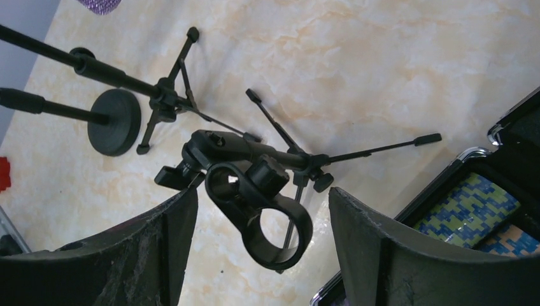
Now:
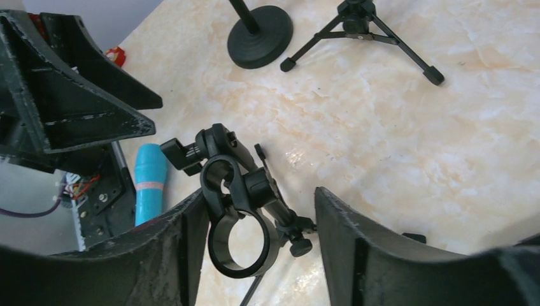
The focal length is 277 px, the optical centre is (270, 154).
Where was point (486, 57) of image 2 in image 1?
[287, 108]
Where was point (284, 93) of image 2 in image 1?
[150, 176]
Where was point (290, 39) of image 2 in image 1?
[140, 117]
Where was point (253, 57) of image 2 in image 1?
[113, 148]
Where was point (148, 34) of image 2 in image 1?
[21, 133]
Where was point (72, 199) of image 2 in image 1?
out of view
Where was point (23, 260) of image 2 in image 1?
on the gripper
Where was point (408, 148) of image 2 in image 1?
hidden
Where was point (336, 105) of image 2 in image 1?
hidden
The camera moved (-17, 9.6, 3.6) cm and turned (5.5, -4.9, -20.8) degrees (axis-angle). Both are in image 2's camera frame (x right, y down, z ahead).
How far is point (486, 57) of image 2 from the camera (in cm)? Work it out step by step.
Match in image 1: (287, 108)
Lens distortion: small
Without the rotation = (287, 108) rotated by (-5.5, 4.9, 20.8) degrees = (321, 147)
Shift in x = 321 - 486 = -165 px
Pixels from centre = 321 - 270 = 51 px
Depth = (focal length * move right - pixels from centre * move ahead) / shift = (277 * (-17) - 51 * 3.6) / (-165) = (-4709 - 183.6) / (-165) = -4892.6 / (-165) = 29.7 cm
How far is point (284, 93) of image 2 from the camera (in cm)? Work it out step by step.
Match in image 1: (150, 176)
Lens distortion: small
Without the rotation = (150, 176) rotated by (-5.5, 4.9, 20.8) degrees = (172, 162)
Shift in x = 172 - 284 = -112 px
Pixels from centre = 172 - 270 = -98 px
Depth = (focal length * move right - pixels from centre * move ahead) / shift = (277 * (-17) - (-98) * 3.6) / (-112) = (-4709 - (-352.8)) / (-112) = -4356.2 / (-112) = 38.9 cm
